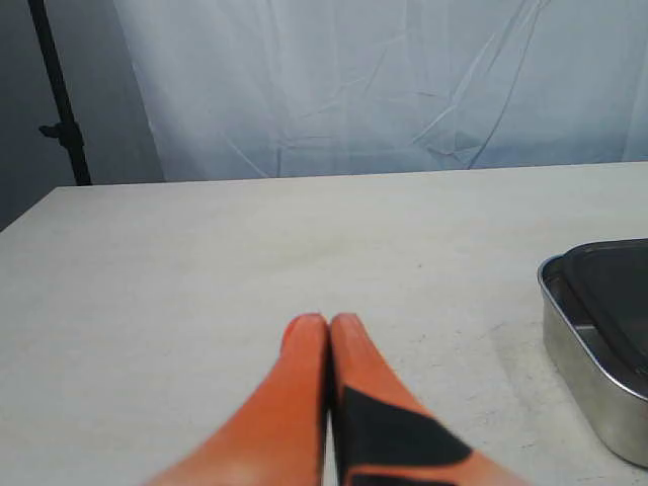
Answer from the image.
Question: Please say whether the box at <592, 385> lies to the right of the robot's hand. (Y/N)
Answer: Y.

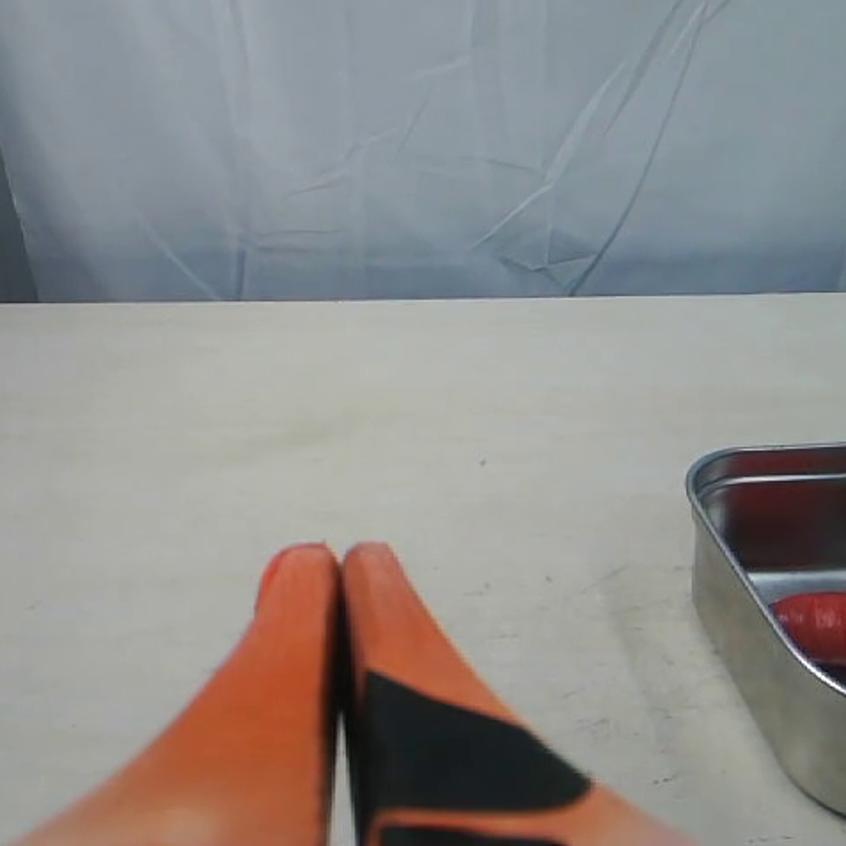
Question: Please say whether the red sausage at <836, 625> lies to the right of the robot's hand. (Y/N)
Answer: Y.

